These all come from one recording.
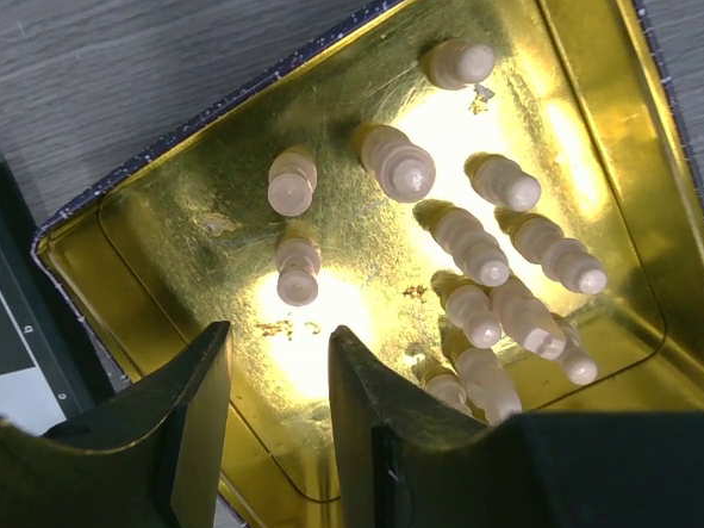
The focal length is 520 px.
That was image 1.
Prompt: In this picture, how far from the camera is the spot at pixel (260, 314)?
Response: About 203 mm

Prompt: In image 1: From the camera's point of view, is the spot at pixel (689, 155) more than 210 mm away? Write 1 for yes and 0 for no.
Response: 0

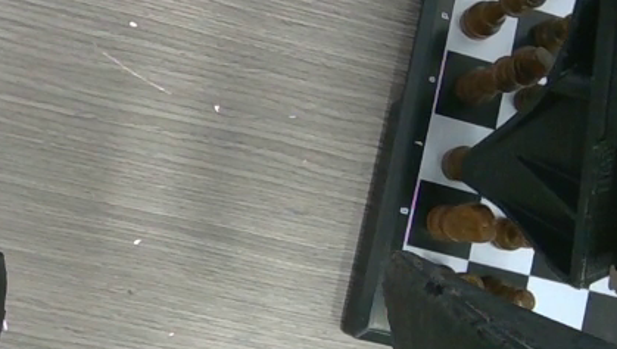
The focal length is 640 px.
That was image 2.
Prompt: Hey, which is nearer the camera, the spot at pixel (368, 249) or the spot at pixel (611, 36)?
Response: The spot at pixel (611, 36)

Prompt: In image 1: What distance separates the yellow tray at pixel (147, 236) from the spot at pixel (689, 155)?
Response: About 170 mm

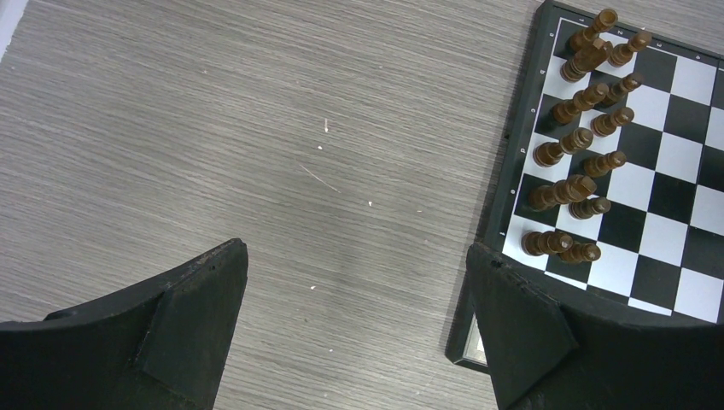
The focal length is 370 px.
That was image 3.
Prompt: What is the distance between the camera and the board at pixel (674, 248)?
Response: About 261 mm

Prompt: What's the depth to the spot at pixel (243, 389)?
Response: About 251 mm

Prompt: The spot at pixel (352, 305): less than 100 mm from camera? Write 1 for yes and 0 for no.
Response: 0

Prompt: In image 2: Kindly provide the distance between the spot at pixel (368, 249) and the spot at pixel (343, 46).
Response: About 99 mm

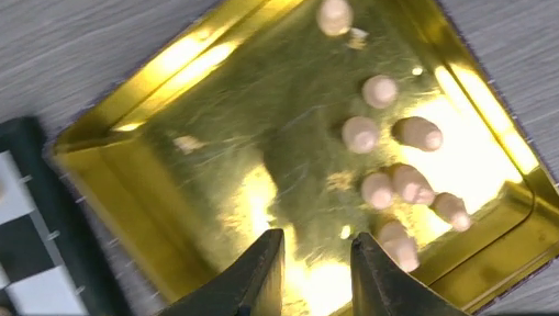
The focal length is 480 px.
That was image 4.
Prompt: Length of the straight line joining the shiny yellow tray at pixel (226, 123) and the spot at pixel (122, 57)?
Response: About 64 mm

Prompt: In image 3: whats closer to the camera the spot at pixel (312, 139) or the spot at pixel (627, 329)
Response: The spot at pixel (627, 329)

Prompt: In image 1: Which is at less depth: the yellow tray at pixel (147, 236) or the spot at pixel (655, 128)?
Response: The spot at pixel (655, 128)

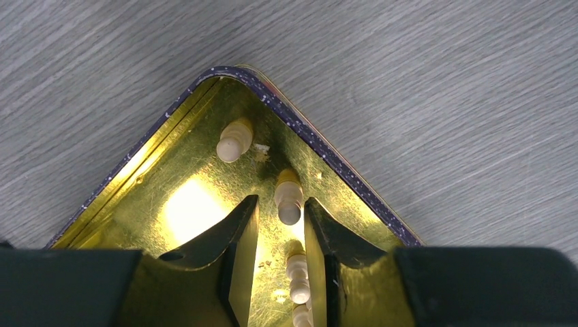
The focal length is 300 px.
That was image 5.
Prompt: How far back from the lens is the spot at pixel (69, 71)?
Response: About 149 mm

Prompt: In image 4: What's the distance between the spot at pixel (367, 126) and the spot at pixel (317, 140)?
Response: About 27 mm

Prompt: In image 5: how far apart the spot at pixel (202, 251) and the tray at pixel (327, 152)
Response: About 55 mm

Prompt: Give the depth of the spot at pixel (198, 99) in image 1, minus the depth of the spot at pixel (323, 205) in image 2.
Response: -134 mm

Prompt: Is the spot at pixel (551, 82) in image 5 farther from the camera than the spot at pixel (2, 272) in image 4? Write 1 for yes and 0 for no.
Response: 0

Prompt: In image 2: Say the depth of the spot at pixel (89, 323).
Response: About 277 mm

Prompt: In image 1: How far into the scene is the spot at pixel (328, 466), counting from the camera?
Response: About 233 mm

